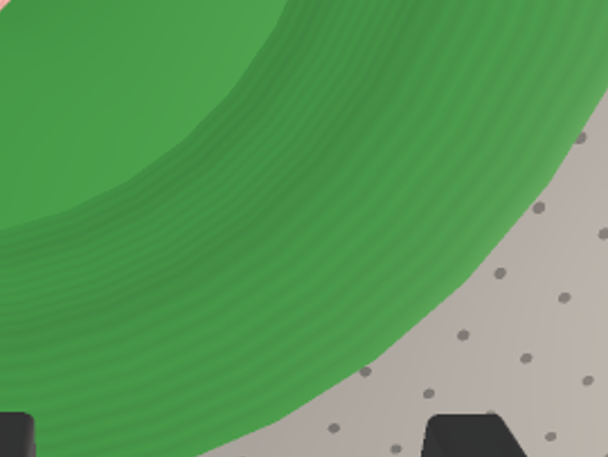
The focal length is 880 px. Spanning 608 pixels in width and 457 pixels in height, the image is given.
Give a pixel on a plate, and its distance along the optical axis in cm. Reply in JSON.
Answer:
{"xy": [88, 149], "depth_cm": 16.1}

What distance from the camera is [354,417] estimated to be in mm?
197

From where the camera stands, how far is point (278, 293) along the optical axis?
16.9 cm

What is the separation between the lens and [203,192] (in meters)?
0.165

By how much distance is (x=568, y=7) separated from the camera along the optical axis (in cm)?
15.7

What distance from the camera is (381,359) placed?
0.193m

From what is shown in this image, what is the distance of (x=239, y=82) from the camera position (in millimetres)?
161

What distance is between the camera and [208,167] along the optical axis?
0.164 m

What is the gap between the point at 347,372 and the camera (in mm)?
175
